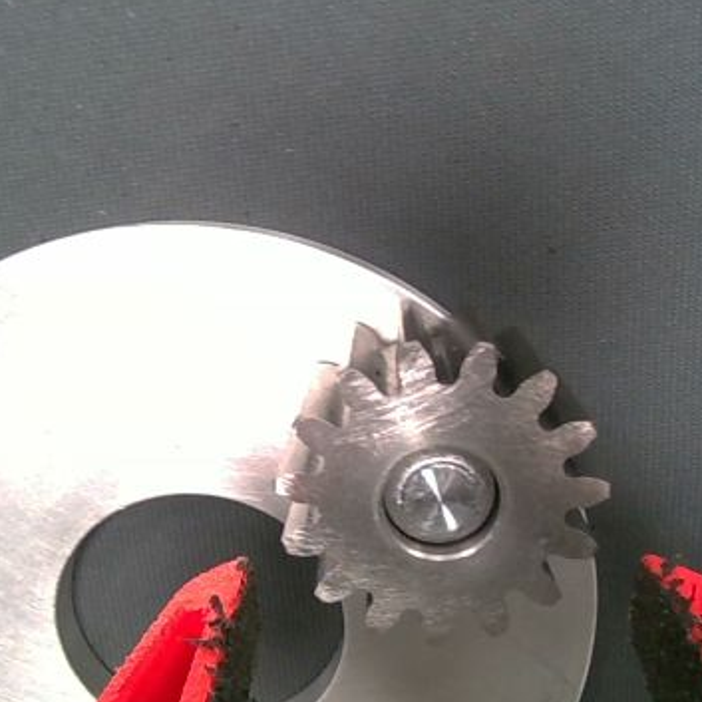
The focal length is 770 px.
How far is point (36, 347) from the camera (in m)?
0.123
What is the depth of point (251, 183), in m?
0.124
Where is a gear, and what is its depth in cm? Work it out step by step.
Location: (436, 591)
Edge pixels: (286, 471), (598, 501)
Span in pixels = sqrt((598 - 286)**2 + (501 - 471)**2) = 313 px
Real span ~ 3.8 cm
Depth = focal length * real span / span in pixels = 770 * 3.8 / 313 = 9.3 cm
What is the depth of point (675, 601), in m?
0.085
